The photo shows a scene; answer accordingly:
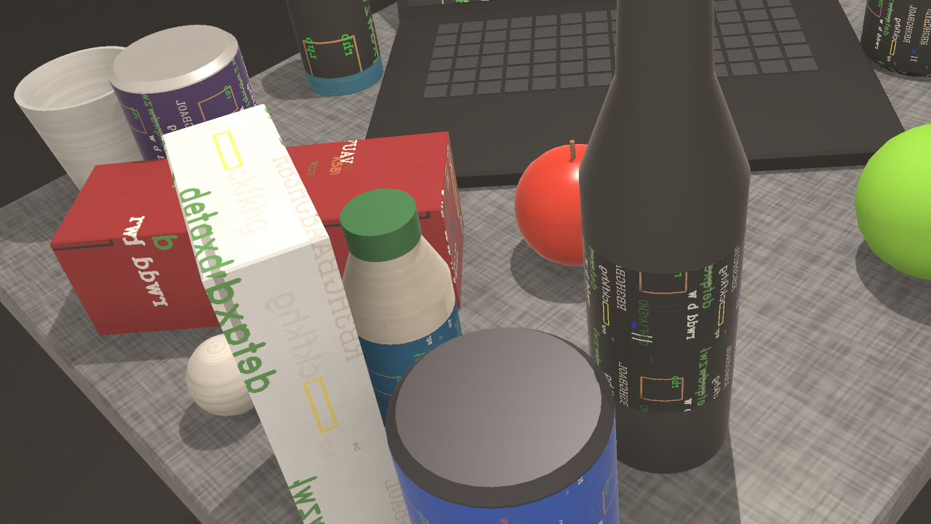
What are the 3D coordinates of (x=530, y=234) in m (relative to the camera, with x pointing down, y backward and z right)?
(-0.014, -0.480, 0.034)

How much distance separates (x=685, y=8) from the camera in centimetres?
27.3

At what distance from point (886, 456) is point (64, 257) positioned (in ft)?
1.321

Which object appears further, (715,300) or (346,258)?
(346,258)

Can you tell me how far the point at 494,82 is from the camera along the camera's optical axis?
2.103 feet

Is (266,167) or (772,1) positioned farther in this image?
(772,1)

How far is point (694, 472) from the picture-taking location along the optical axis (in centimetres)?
39.3

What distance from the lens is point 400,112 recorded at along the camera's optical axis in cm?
62.9

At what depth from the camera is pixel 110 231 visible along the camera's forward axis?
46.8 cm

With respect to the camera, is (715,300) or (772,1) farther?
(772,1)

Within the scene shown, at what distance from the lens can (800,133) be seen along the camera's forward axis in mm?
550

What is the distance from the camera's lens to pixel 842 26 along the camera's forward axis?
0.639 m

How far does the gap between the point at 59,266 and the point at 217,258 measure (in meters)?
0.349

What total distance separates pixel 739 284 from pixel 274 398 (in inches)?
6.90

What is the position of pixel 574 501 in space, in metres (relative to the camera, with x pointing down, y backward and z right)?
(0.072, -0.277, 0.033)

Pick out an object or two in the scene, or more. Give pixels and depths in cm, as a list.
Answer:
- laptop (564, 71): 64.0 cm
- box (285, 316): 27.8 cm

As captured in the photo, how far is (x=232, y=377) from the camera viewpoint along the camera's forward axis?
0.427 meters

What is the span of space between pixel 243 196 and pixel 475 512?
0.120 metres
